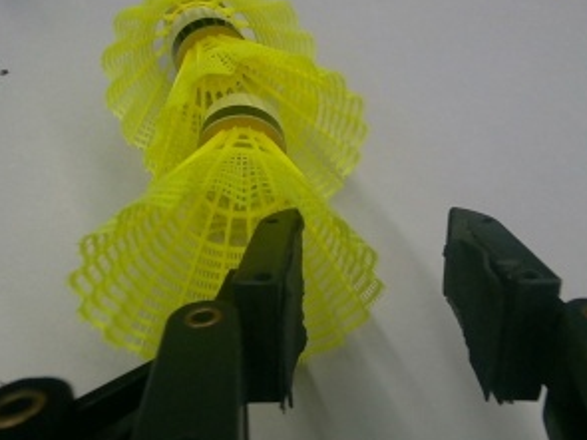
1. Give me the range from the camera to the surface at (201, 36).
114 millimetres
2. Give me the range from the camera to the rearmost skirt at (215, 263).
101 millimetres
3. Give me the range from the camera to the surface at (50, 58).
174 millimetres
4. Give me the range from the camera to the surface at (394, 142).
180 millimetres
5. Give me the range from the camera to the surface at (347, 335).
129 millimetres
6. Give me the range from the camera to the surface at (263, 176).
99 millimetres
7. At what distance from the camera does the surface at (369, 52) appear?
214 millimetres
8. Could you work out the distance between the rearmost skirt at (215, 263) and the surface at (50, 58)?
127 millimetres
